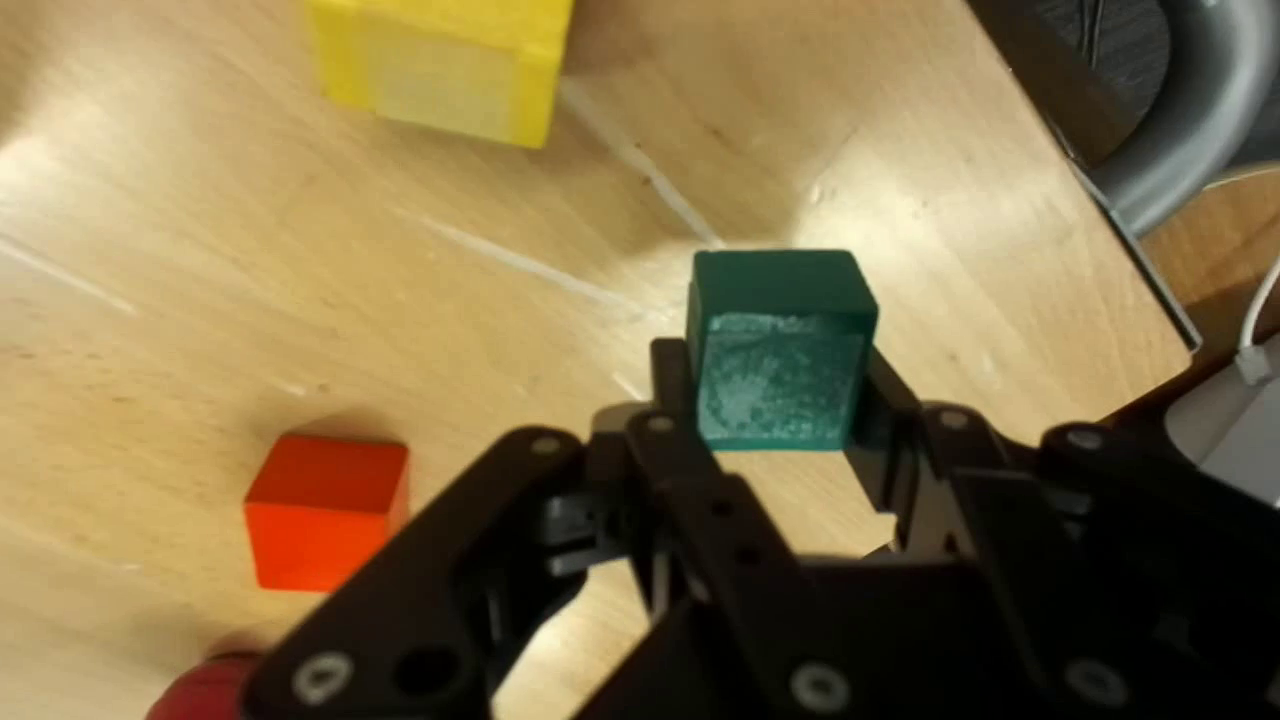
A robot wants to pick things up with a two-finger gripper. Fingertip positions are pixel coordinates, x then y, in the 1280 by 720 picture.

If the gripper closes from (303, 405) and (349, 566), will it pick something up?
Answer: Yes

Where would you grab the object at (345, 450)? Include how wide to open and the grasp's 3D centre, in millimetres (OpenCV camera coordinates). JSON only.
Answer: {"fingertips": [[225, 461], [435, 525]], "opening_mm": 61, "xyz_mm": [-91, 38, 216]}

